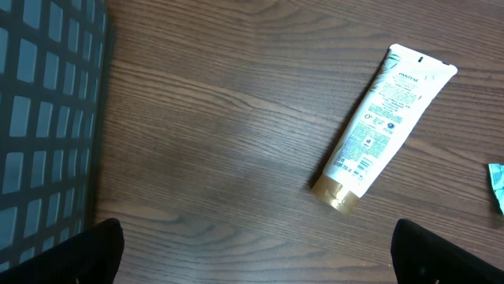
Query: How wide must the gripper open to fit around the white tube, in centimeters? No need to be exact.
Result: 6
Query: what is distance between the white tube @ column 413, row 76 and the gold cap @ column 336, row 196
(Unit: centimeters) No need to be exact.
Result: 16
Query: Does a 5 centimetres opening suffice to grasp the gold cap across its width? Answer yes or no.
Result: yes
Query: Which is the bigger of the two objects in reality, the gold cap or the white tube?
Result: white tube
Query: How far is the white tube from where the picture was taken, in centimeters? No need to be exact.
Result: 29
